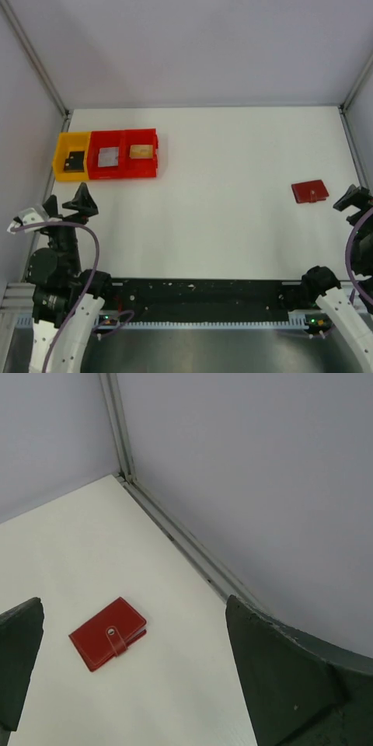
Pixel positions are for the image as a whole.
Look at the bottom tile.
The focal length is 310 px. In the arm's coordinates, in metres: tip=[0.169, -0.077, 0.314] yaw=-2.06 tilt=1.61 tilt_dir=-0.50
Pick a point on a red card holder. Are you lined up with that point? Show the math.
Red card holder: at (108, 635)
Where the gripper would land if it went straight down: (180, 741)
Offset right in the image ~ -0.094 m
Offset up in the image ~ 0.140 m
Image right, in the arm's axes = (cos(yaw), sin(yaw)) = (cos(-2.06), sin(-2.06)) = (-0.470, -0.883)
Image up, in the arm's axes = (-sin(yaw), cos(yaw)) = (0.883, -0.470)
Move = offset right * image right + offset up * image up = -0.094 * (-0.470, -0.883) + 0.140 * (0.883, -0.470) = (0.168, 0.017) m
Goal = tip + move = (0.169, -0.077) + (0.168, 0.017) = (0.337, -0.060) m
Length of the move = sqrt(0.168**2 + 0.017**2) = 0.169 m
Lined up (within 0.02 m)? 0.169 >= 0.02, so no
